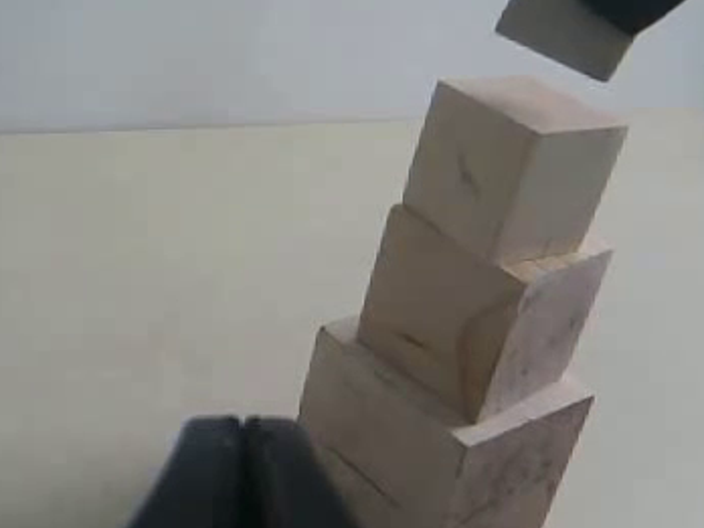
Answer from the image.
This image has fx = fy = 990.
For the cube @ column 512, row 166, the width is 2.6 inches.
